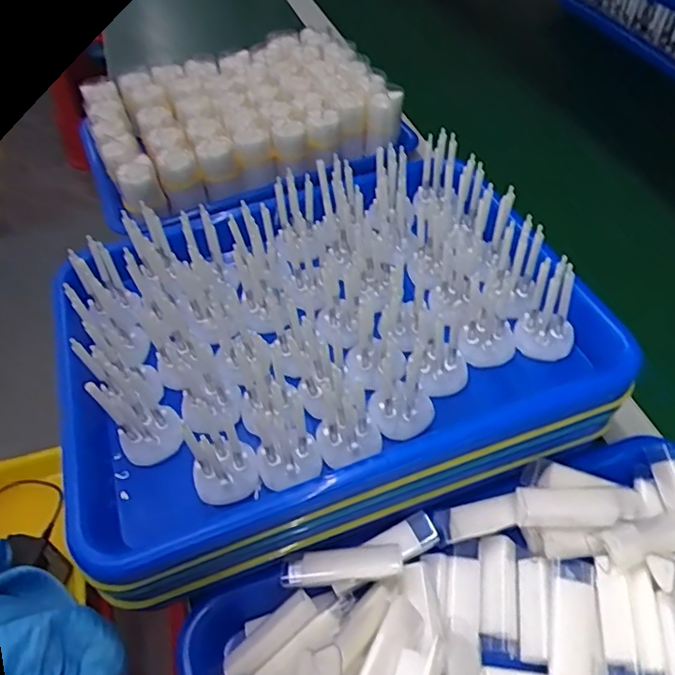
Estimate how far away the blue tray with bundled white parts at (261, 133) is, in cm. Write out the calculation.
Edge pixels: (86, 155), (386, 78)
Actual size ≈ 33.4 cm
Size in pixels = √((386 − 86)² + (155 − 78)²) = 310 px
Focal length ≈ 570 px
Depth = focal length × actual size ÷ size in pixels = 570 × 33.4 ÷ 310 = 61.4 cm
